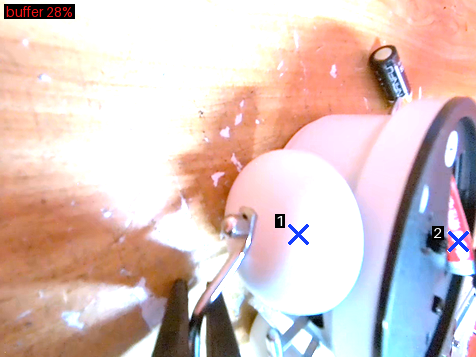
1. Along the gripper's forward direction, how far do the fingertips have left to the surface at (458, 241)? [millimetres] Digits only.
22
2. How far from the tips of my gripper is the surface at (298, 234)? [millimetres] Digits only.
44
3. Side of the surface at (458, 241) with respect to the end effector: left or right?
right
